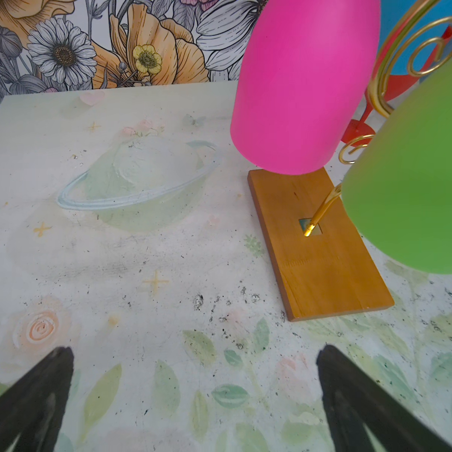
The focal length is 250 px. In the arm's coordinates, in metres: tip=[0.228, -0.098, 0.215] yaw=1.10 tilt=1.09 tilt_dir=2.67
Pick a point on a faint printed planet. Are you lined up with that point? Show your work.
Faint printed planet: at (142, 184)
Where the gripper would land, going straight down: (192, 397)
Offset right in the image: about -0.081 m
Offset up in the image: about 0.270 m
Image right, in the arm's axes = (cos(yaw), sin(yaw)) = (cos(1.10), sin(1.10)) = (0.454, 0.891)
Image up, in the arm's axes = (-sin(yaw), cos(yaw)) = (-0.891, 0.454)
Move = offset right * image right + offset up * image up = -0.081 * (0.454, 0.891) + 0.270 * (-0.891, 0.454) = (-0.277, 0.050) m
Target = tip + move = (0.228, -0.098) + (-0.277, 0.050) = (-0.049, -0.048) m
Distance to move = sqrt((-0.277)^2 + 0.050^2) = 0.281 m
Lined up (within 0.02 m)? 0.281 >= 0.02, so no
